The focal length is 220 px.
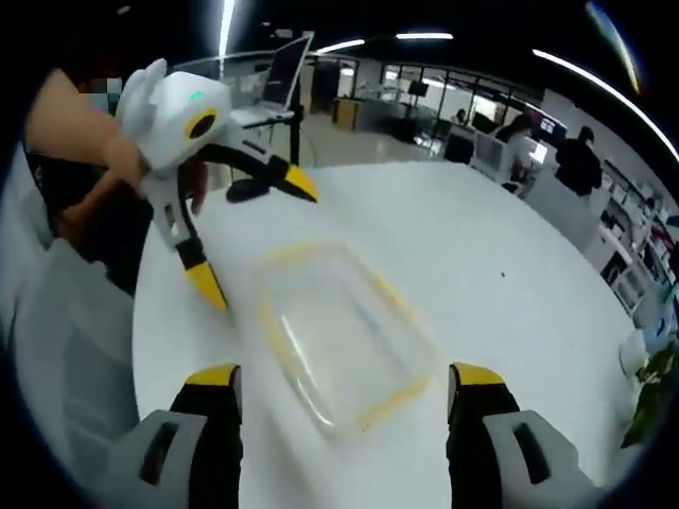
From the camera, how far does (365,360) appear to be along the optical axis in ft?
0.736

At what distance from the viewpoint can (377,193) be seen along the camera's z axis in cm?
51.0

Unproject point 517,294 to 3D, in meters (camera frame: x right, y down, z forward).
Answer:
(0.316, 0.062, 0.314)

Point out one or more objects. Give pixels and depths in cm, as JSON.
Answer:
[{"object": "dark computer mouse", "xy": [246, 190], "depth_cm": 42.7}, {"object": "container", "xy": [344, 334], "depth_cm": 24.5}]

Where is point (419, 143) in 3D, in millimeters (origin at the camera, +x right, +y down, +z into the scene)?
(1596, -2436, 4041)

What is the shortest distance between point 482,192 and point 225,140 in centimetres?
78.9

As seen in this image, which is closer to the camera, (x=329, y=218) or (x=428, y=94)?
(x=329, y=218)

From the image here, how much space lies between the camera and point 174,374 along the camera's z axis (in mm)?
173

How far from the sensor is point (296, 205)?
435mm

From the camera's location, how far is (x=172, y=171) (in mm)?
134

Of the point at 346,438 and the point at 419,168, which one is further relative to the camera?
the point at 419,168

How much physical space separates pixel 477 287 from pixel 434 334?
5.26 inches

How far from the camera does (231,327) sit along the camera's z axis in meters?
0.232

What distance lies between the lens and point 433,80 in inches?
139.30

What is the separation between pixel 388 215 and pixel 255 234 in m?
0.258

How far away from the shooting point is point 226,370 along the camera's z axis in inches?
3.52

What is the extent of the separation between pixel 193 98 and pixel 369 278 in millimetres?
288

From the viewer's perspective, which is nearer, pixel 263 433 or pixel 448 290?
pixel 263 433
